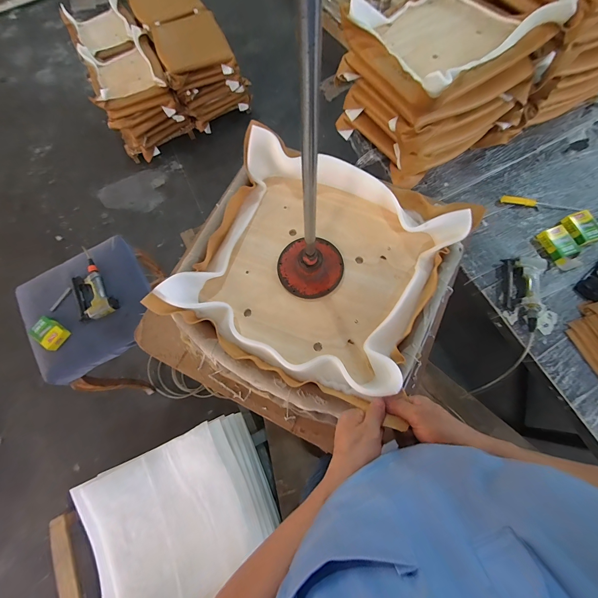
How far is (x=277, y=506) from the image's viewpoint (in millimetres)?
1313

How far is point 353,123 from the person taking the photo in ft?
3.82

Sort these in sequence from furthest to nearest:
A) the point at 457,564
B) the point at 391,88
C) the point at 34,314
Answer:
the point at 34,314 > the point at 391,88 > the point at 457,564

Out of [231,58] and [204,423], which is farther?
[231,58]

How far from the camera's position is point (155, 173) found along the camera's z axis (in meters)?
2.12

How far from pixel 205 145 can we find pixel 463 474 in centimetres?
234.3

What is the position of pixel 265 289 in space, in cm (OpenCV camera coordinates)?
(-7.6, -2.2, 64.4)

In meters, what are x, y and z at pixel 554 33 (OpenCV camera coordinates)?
(0.718, -0.747, 0.810)

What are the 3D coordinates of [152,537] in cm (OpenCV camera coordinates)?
(-54.4, 89.0, 107.2)

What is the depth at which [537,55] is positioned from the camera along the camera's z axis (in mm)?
896

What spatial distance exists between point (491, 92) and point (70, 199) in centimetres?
249.3

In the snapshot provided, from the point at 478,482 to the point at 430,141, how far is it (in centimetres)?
102.5

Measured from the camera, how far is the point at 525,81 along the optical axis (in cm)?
91.0

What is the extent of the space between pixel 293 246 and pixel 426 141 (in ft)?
2.18

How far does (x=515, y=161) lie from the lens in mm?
1133

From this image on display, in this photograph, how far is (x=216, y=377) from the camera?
0.63 metres

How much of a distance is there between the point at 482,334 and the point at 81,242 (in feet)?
8.30

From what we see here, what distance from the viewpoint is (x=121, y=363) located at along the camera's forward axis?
5.229ft

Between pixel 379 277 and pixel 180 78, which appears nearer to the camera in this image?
pixel 379 277

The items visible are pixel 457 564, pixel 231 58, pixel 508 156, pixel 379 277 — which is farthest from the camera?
pixel 231 58

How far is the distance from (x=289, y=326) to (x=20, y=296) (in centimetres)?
111.3

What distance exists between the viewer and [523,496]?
0.23 m

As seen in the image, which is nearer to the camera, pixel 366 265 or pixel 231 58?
pixel 366 265
